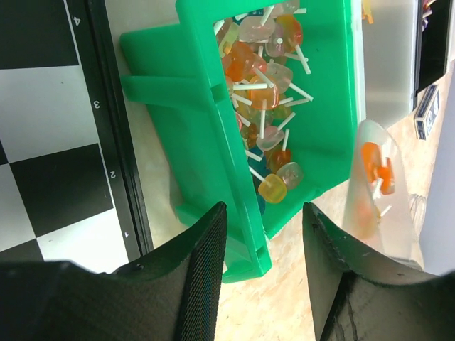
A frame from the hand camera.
Query: whats the distance gripper tips -> the green bin at x=200, y=142
(in centimetres) Number only.
Result: 4.8
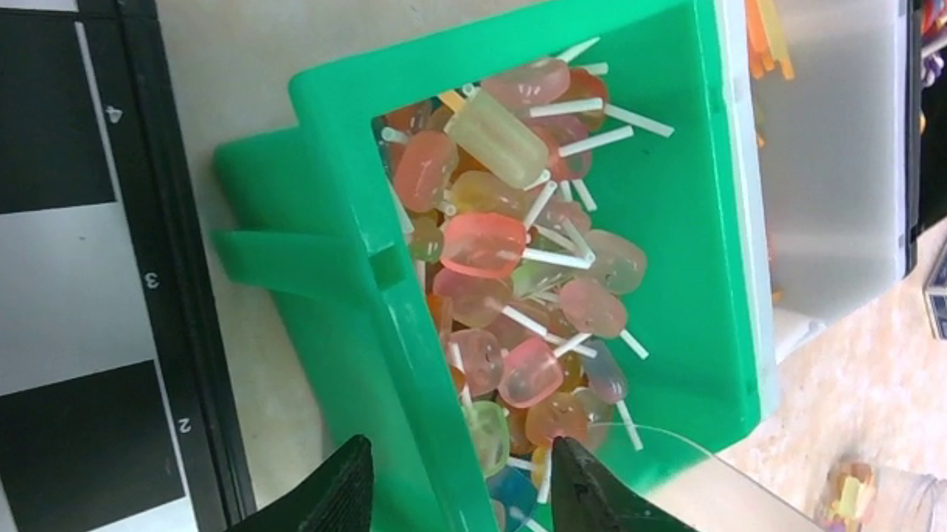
Query: whats the distance gripper tips -> the green bin at x=328, y=182
(in centimetres) Number only.
Result: 6.6
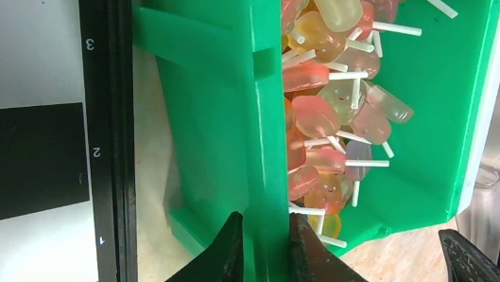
Query: whats the distance gripper tips -> the green bin at x=211, y=76
(in centimetres) Number only.
Result: 5.8
